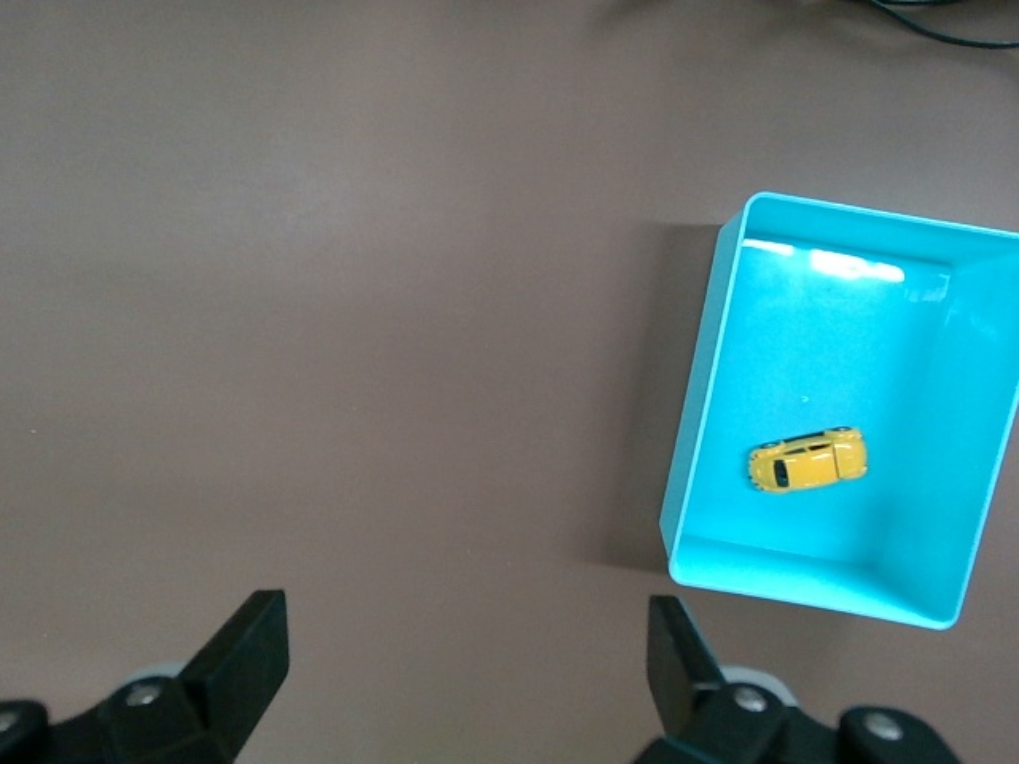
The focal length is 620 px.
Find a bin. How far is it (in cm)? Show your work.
Location: (696, 430)
Opposite edges: (813, 607), (882, 212)
Span in pixels = √((882 - 813)² + (607 - 212)²) = 401 px
Physical span ≈ 32.1 cm
Depth = focal length · physical span / span in pixels = 620 · 32.1 / 401 = 49.6 cm
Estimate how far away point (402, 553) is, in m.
0.620
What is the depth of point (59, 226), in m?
0.599
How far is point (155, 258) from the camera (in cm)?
59.8
